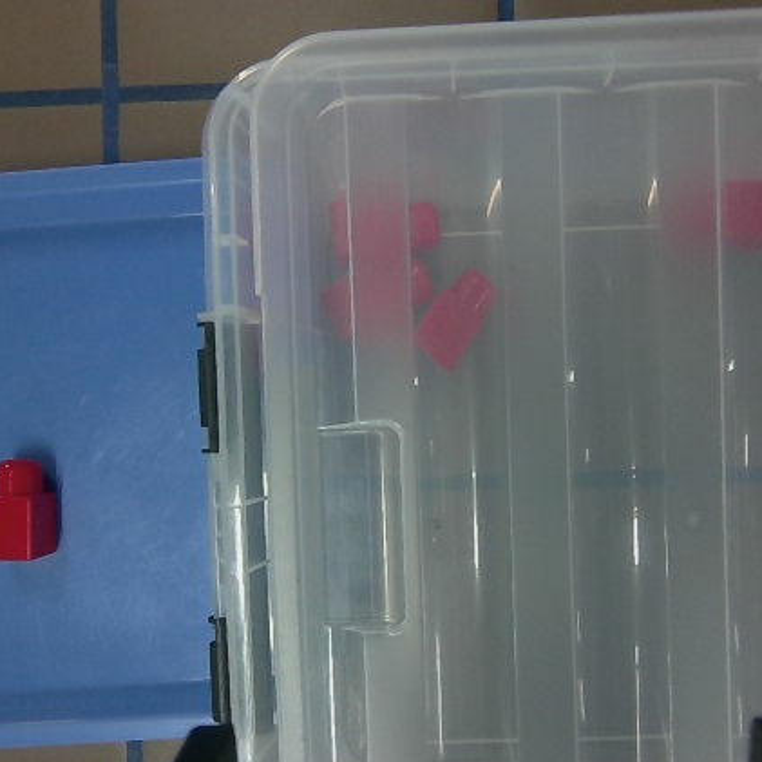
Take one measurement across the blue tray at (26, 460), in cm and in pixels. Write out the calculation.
Real size ≈ 33.4 cm
Opposite edges: (19, 173), (33, 746)
Size in the image = sqrt((33 - 19)^2 + (746 - 173)^2) = 573 px
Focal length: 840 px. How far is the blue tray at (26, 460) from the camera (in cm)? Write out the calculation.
Distance = focal length * real size / size in the image = 840 * 33.4 / 573 = 49.0 cm
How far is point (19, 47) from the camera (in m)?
0.498
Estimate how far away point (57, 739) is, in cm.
49.1
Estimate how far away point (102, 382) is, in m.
0.506
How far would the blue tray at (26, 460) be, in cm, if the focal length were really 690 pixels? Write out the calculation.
Distance = focal length * real size / size in the image = 690 * 33.4 / 573 = 40.2 cm
